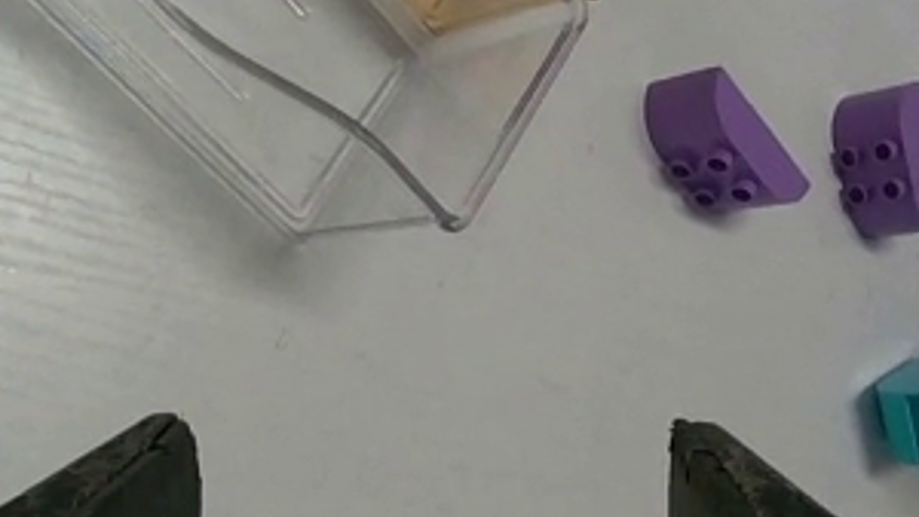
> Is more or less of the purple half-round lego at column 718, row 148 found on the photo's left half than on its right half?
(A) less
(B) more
(A) less
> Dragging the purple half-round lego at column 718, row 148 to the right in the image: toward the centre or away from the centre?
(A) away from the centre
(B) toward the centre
(A) away from the centre
